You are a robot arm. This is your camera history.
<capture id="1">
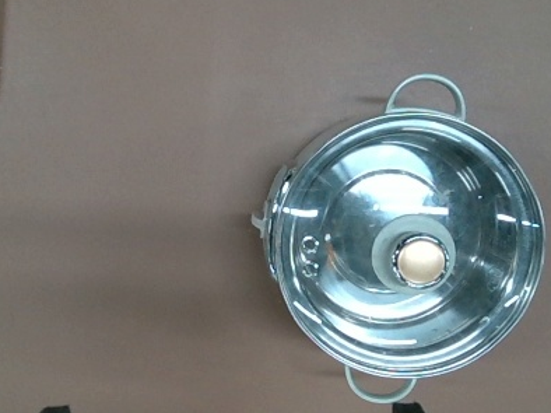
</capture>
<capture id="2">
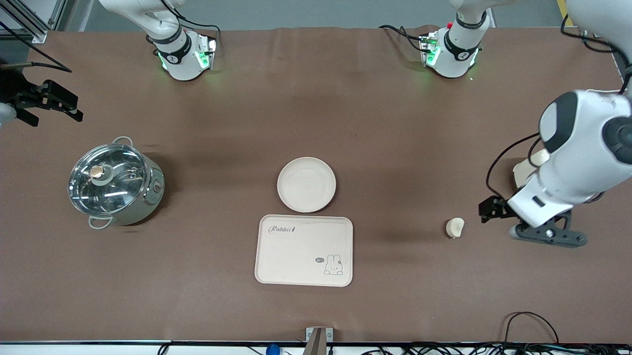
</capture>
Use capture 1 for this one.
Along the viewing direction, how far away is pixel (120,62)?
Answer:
60.6 cm
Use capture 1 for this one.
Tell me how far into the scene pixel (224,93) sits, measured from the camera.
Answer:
60.6 cm
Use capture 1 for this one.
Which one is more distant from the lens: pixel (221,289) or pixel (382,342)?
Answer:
pixel (221,289)
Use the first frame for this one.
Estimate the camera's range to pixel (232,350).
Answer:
63.5 cm
